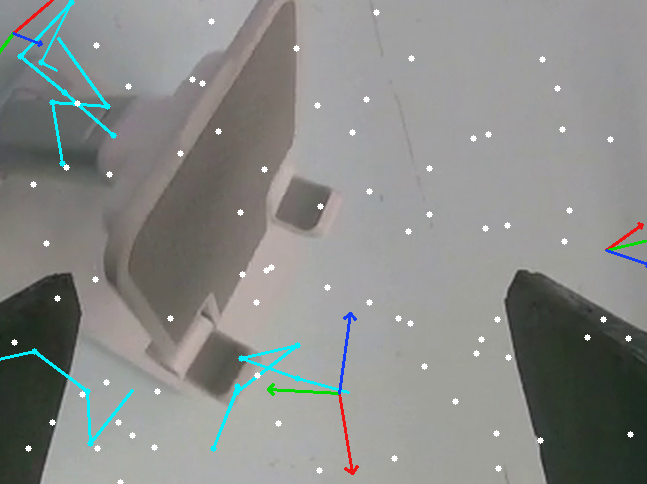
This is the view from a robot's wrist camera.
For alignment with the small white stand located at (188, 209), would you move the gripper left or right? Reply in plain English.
From what I can see, left.
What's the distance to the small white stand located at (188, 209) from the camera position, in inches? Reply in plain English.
Maybe 5.4 inches.
